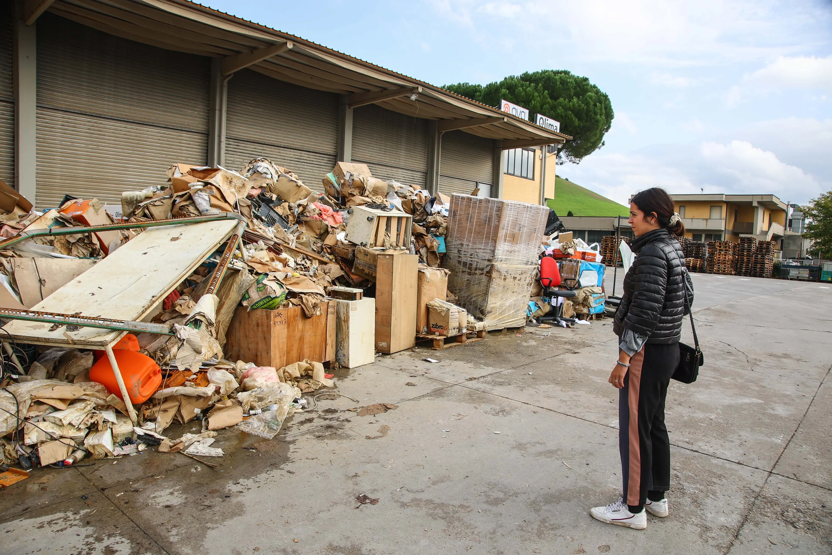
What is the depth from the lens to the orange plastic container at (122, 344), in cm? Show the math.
Edges: (92, 352), (138, 340)
Real size across the line of sight ~ 35.8 cm
Apparent size = sqrt((138 - 92)**2 + (352 - 340)**2) = 48 px
Focal length ~ 510 px
Distance from the camera = focal length * real size / apparent size = 510 * 35.8 / 48 = 380.4 cm
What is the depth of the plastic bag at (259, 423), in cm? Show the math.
Edges: (235, 426), (278, 413)
Real size across the line of sight ~ 33.5 cm
Apparent size = sqrt((278 - 235)**2 + (426 - 413)**2) = 45 px
Distance from the camera = focal length * real size / apparent size = 510 * 33.5 / 45 = 379.7 cm
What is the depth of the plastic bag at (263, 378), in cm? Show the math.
Edges: (241, 387), (278, 377)
Real size across the line of sight ~ 33.8 cm
Apparent size = sqrt((278 - 241)**2 + (387 - 377)**2) = 38 px
Distance from the camera = focal length * real size / apparent size = 510 * 33.8 / 38 = 453.6 cm
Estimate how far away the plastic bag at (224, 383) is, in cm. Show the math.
Edges: (209, 368), (233, 390)
Real size across the line of sight ~ 26.2 cm
Apparent size = sqrt((233 - 209)**2 + (390 - 368)**2) = 33 px
Distance from the camera = focal length * real size / apparent size = 510 * 26.2 / 33 = 404.9 cm
